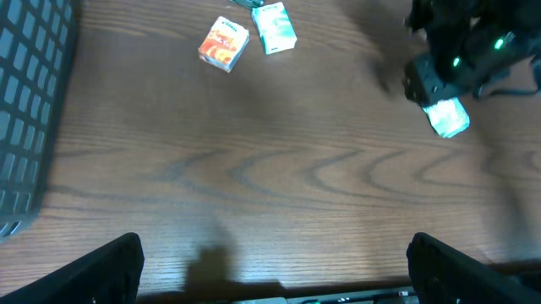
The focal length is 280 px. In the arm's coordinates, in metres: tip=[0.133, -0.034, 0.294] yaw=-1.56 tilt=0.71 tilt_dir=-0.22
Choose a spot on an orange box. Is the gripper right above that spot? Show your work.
Orange box: at (228, 37)
Going straight down, the gripper lands at: (229, 225)
Offset right in the picture ≈ -0.016 m
Offset up in the picture ≈ 0.280 m
Picture right, in the arm's axes = (cos(yaw), sin(yaw)) = (cos(-1.56), sin(-1.56)) = (0.011, -1.000)
Picture up, in the arm's axes = (-sin(yaw), cos(yaw)) = (1.000, 0.011)
Move = offset right · picture right + offset up · picture up = -0.016 · (0.011, -1.000) + 0.280 · (1.000, 0.011) = (0.280, 0.019) m
Goal = tip + move = (0.133, -0.034) + (0.280, 0.019) = (0.413, -0.015) m
Distance to move = √(0.280² + 0.019²) = 0.281 m
Lined up (within 0.02 m)? 0.281 ≥ 0.02, so no
